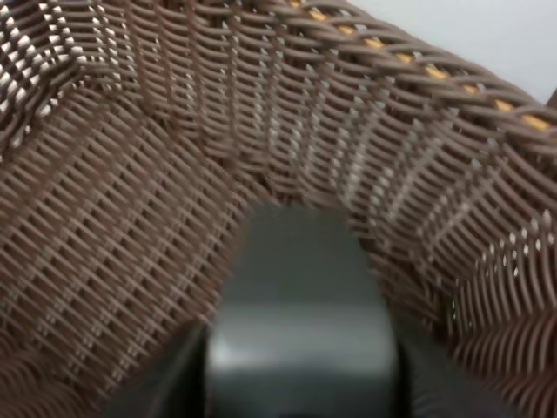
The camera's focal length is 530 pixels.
Q1. Need the farther of the spot at pixel (505, 187) and the spot at pixel (416, 244) from the camera. Reply in plain English.
A1. That would be the spot at pixel (416, 244).

Q2. Less than 320 millimeters between the lens and the spot at pixel (121, 24)? (Y/N)
A2. Y

Q3. please estimate depth for the spot at pixel (272, 137)
Reply in plain English.
A3. Roughly 241 millimeters from the viewpoint.

Q4. What's the spatial distance between the spot at pixel (127, 46) and the spot at pixel (308, 137)? Reply in plain English.
A4. approx 101 millimeters

Q5. Give me the depth of the spot at pixel (127, 46). Reply in plain English.
A5. Depth: 254 millimeters.

